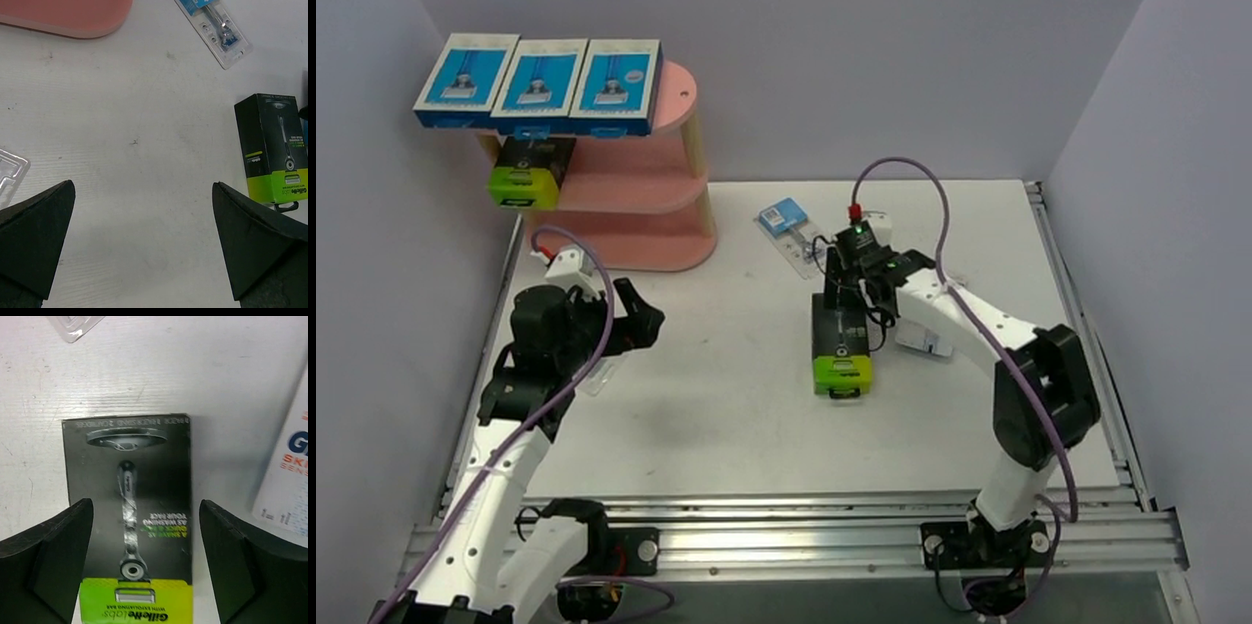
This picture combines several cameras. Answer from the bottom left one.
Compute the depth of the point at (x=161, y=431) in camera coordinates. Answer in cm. 18.3
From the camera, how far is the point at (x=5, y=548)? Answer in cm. 7.4
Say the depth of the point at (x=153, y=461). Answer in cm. 18.7
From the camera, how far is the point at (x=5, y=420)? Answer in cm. 24.3
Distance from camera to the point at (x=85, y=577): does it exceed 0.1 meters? yes
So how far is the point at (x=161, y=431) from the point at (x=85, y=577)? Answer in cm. 13.6
